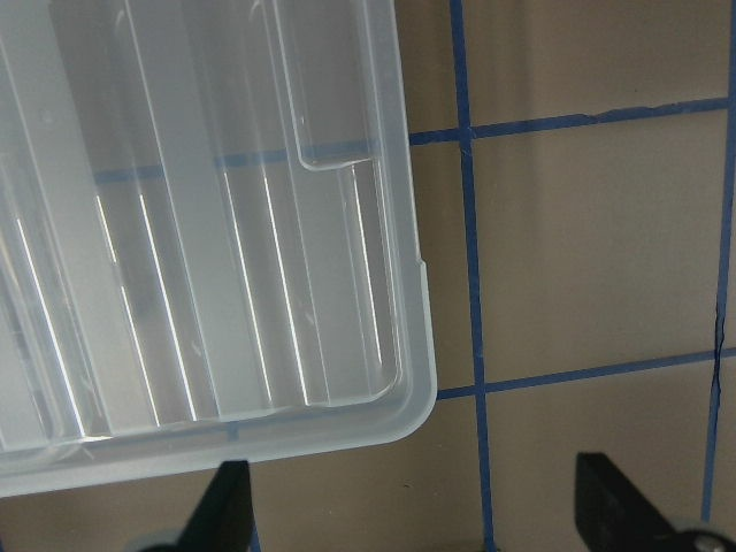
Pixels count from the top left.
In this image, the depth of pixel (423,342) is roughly 12.4 inches.
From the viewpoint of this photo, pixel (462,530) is 21.9 inches away.
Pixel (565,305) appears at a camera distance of 19.6 inches.
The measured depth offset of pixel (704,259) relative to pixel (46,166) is 2.8 inches.
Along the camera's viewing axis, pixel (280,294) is 18.6 inches out.
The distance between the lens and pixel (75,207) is 17.1 inches.
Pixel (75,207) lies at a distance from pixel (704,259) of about 21.9 inches.
